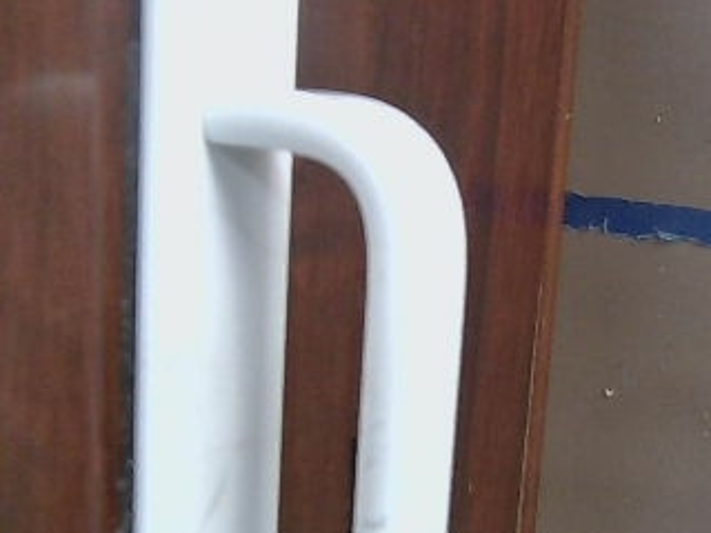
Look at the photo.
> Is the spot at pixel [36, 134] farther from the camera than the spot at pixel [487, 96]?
no
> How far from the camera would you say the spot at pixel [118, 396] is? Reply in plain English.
In camera coordinates, the spot at pixel [118, 396] has a depth of 13.5 cm.
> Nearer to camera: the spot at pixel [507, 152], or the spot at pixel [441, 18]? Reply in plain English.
Looking at the spot at pixel [507, 152] and the spot at pixel [441, 18], the camera sits closer to the spot at pixel [441, 18].
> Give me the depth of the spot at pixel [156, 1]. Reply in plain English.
The camera depth at the spot at pixel [156, 1] is 12.9 cm.
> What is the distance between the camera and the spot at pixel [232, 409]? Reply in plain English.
Measured from the camera, the spot at pixel [232, 409] is 15.0 cm away.
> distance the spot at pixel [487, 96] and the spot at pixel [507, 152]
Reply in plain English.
A string stretched from the spot at pixel [487, 96] to the spot at pixel [507, 152] would measure 1.9 cm.
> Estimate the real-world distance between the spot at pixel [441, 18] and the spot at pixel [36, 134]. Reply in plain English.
The Euclidean distance from the spot at pixel [441, 18] to the spot at pixel [36, 134] measures 10.3 cm.
